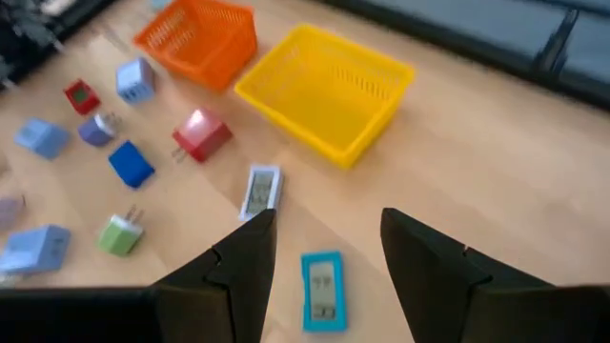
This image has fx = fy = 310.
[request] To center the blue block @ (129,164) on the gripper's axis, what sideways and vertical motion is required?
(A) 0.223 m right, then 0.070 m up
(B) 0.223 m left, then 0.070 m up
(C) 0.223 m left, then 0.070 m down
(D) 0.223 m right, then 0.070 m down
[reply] (C) 0.223 m left, then 0.070 m down
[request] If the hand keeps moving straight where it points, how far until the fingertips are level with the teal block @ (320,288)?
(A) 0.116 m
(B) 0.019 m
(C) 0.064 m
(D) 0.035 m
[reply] (A) 0.116 m
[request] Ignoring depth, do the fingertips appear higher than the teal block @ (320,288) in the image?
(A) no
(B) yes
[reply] (B) yes
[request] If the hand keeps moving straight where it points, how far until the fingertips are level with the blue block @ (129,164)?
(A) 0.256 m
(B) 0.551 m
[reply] (A) 0.256 m
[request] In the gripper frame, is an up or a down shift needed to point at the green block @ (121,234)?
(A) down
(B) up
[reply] (A) down
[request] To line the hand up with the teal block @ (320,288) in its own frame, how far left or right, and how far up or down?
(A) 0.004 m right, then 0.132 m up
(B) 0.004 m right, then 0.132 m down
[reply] (B) 0.004 m right, then 0.132 m down
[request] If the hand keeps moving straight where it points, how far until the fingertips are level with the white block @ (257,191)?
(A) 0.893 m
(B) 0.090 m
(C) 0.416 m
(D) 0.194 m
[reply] (D) 0.194 m
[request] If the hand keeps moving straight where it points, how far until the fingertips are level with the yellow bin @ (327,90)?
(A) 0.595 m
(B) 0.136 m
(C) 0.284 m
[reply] (C) 0.284 m
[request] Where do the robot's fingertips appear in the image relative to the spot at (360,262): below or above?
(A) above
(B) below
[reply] (A) above
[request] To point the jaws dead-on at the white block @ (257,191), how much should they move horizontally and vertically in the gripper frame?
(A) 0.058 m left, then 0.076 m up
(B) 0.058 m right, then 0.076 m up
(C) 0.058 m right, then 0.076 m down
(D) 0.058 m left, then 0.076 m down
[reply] (D) 0.058 m left, then 0.076 m down
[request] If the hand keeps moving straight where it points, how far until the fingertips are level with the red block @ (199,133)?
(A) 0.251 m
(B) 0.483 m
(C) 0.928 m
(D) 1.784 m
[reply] (A) 0.251 m
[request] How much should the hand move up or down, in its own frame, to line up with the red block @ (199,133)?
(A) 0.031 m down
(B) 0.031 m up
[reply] (A) 0.031 m down
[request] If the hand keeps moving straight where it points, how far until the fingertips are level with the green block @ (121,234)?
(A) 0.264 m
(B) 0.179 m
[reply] (B) 0.179 m
